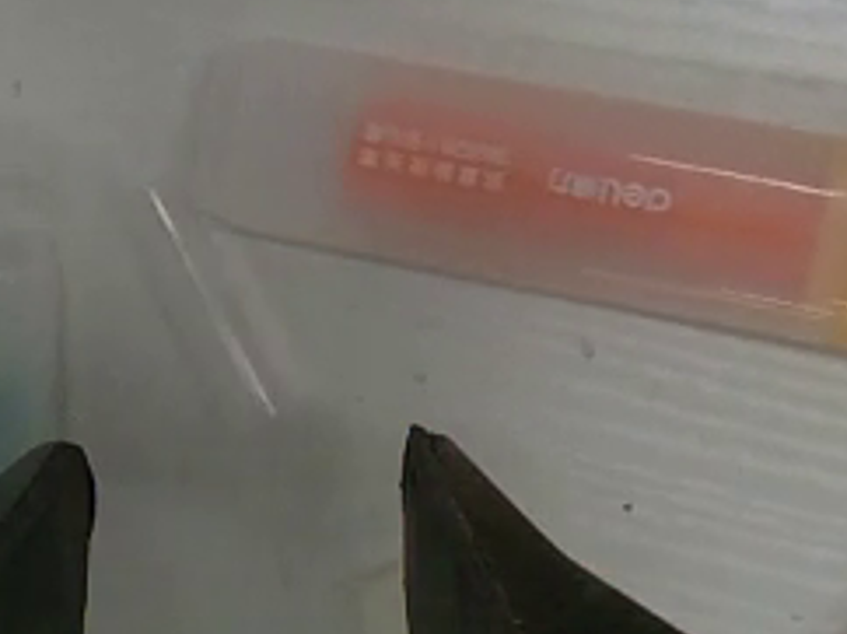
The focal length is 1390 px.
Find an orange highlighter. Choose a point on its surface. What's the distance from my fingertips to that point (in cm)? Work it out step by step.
Where the fingertips would meet: pixel (245, 468), depth ~ 14.9 cm
Orange highlighter: pixel (708, 218), depth ~ 15.5 cm
Ahead = object depth - fingertip depth = 15.5 - 14.9 = 0.6 cm
Right of the fingertips ~ 5.2 cm
Down from the fingertips ~ -2.7 cm
Total distance = sqrt(ahead**2 + right**2 + down**2) = sqrt(0.6**2 + 5.2**2 + (-2.7)**2) = 5.9 cm
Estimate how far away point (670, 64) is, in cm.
16.8
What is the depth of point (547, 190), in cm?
15.9
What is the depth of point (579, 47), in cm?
17.0
